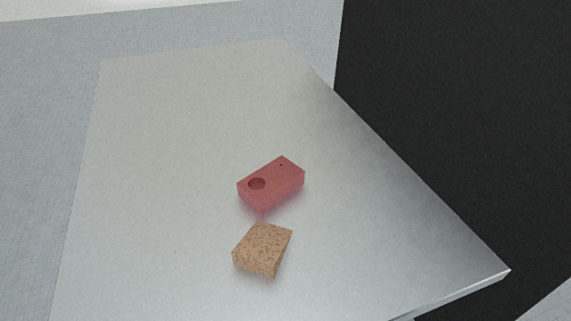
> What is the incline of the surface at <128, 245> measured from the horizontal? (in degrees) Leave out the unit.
0
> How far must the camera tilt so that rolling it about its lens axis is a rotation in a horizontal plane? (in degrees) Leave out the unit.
48
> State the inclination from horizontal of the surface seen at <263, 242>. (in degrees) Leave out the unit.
21
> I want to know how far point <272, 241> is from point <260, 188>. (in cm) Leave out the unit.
10
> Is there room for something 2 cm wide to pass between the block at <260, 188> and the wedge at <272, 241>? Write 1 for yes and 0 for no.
0
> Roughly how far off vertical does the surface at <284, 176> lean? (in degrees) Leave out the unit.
90
